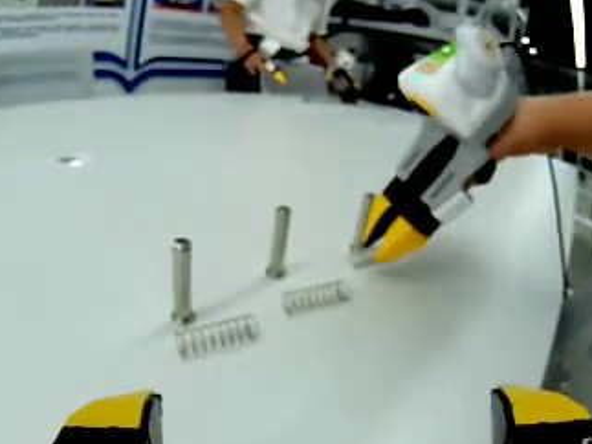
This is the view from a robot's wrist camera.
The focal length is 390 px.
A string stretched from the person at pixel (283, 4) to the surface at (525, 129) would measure 1497mm.
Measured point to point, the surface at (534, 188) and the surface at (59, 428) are 938mm apart.
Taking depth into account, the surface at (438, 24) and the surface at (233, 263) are 2652mm apart.
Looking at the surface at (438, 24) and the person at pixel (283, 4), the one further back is the surface at (438, 24).
